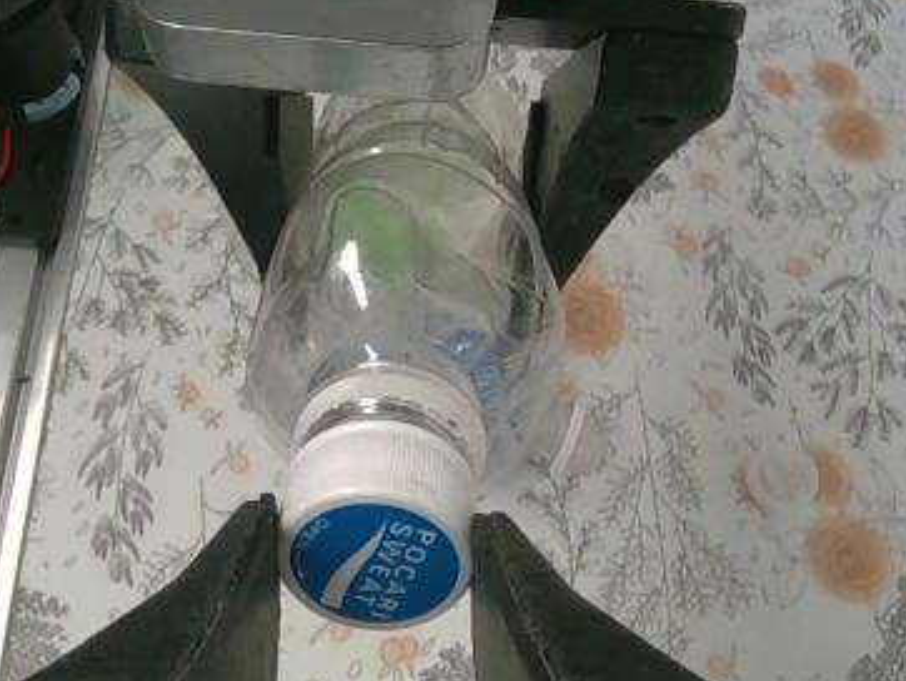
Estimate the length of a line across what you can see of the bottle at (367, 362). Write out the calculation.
True size ≈ 6.3 cm
Endpoints: (248, 386), (562, 325)
Apparent size = √((562 - 248)² + (386 - 325)²) = 320 px
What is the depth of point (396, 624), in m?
0.10
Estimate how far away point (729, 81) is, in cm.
16.0
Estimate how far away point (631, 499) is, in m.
0.47
